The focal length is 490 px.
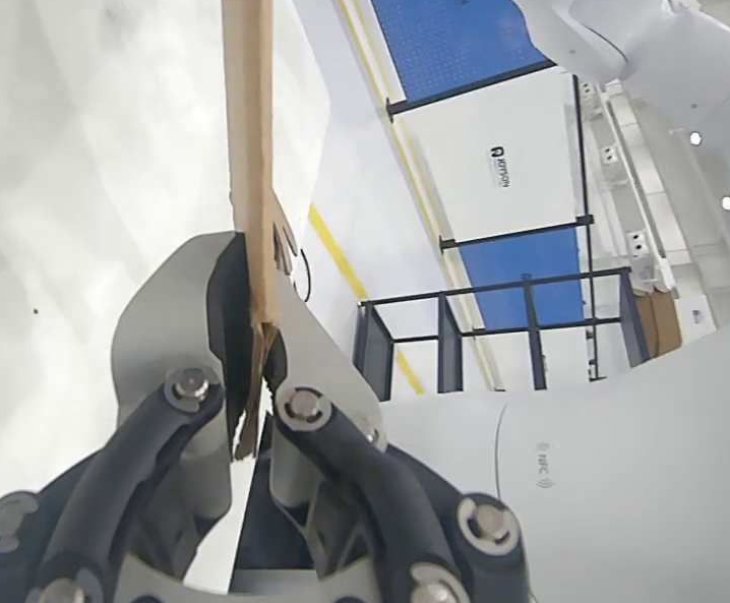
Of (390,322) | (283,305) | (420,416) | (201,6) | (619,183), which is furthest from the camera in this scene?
(619,183)

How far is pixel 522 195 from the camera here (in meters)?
3.796

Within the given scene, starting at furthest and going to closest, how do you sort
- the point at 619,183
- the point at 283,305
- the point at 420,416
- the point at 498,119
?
the point at 619,183 > the point at 498,119 > the point at 420,416 > the point at 283,305

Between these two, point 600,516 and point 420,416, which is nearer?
point 600,516

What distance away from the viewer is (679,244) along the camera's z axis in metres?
5.309

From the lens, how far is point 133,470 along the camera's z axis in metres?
0.071

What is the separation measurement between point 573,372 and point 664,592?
13.303ft

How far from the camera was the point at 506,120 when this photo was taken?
3420mm

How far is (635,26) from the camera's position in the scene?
1.480 ft

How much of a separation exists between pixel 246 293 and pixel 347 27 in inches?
129.14

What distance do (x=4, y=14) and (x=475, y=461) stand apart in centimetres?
49.2

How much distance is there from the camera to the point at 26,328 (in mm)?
201

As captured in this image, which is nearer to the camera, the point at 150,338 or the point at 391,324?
the point at 150,338

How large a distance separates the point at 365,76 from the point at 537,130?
1203 mm

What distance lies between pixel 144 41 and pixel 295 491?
1.093 feet

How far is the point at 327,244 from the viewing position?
7.116ft

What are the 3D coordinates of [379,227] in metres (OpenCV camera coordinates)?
(0.082, -0.431, 2.906)

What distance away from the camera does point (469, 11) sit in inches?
115.83

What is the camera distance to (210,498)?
9.1cm

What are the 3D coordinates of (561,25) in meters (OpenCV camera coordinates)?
(0.176, -0.246, 0.460)

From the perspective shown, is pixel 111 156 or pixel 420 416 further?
pixel 420 416

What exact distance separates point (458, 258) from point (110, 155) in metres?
4.049

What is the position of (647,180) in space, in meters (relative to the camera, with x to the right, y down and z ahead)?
(2.746, -1.197, 5.317)
